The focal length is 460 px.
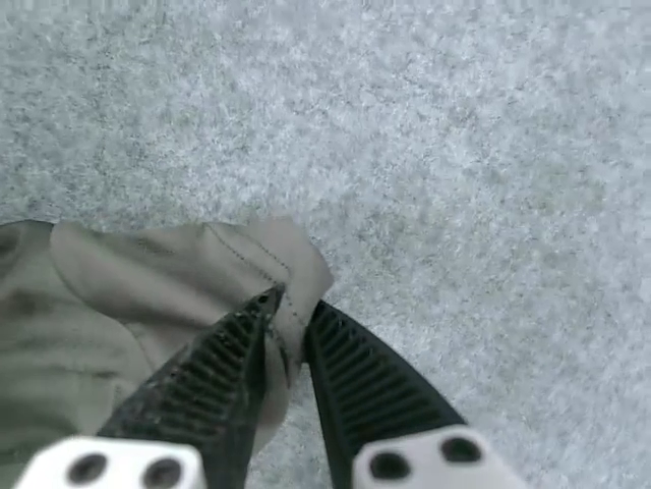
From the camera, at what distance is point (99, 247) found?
172mm

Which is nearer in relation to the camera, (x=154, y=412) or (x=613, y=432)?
(x=154, y=412)

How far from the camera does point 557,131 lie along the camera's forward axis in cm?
22.2

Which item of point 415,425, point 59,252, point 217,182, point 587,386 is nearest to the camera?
point 415,425

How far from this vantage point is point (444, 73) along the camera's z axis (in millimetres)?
210

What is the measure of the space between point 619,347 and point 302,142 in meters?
0.199

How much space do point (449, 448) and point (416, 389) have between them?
0.057 ft

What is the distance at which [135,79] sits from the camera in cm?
19.6

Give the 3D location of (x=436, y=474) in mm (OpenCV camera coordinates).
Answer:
(18, 36, 72)

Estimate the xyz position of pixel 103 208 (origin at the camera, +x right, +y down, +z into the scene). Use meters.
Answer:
(-0.093, -0.013, 0.199)

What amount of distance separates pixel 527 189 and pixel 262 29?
0.144m

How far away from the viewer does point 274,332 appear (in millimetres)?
127

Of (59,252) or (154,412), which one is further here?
(59,252)

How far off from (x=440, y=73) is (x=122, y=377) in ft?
0.613

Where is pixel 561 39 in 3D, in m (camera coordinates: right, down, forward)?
(0.113, -0.093, 0.216)

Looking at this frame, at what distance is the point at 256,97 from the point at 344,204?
0.201 feet

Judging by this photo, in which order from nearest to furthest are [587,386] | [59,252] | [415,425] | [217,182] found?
1. [415,425]
2. [59,252]
3. [217,182]
4. [587,386]

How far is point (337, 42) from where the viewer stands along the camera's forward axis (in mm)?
203

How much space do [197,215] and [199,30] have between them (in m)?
0.079

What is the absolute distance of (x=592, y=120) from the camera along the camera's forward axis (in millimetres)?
224

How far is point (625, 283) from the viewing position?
0.790ft

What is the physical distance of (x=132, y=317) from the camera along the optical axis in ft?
0.580
